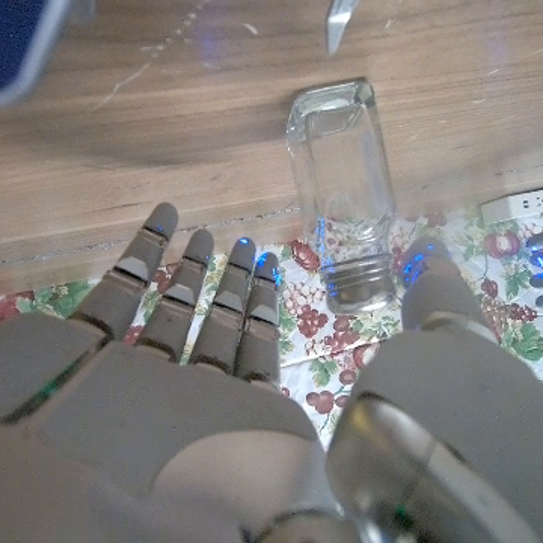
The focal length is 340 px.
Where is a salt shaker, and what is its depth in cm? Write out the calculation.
Location: (334, 136)
Endpoints: (301, 206), (391, 189)
Size in the image = √((391 − 301)² + (206 − 189)²) = 92 px
Real size ≈ 4.2 cm
Depth = focal length × real size ÷ size in the image = 340 × 4.2 ÷ 92 = 15.5 cm
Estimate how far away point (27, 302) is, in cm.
59.8
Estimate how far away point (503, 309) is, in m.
0.740
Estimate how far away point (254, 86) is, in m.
0.144
